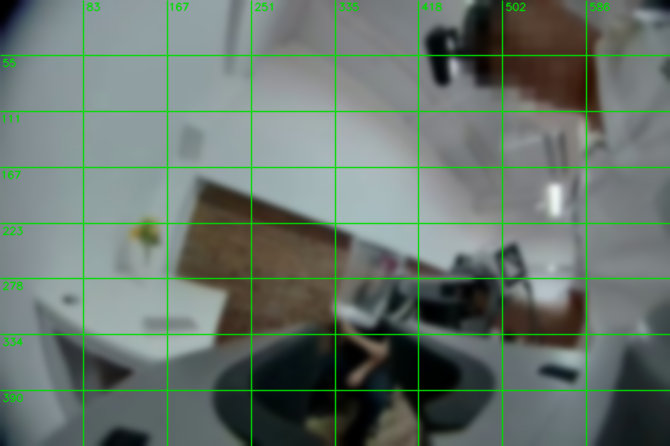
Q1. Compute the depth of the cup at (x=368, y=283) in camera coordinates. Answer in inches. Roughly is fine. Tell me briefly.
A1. 8 in or so.

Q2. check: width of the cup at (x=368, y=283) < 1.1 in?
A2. no

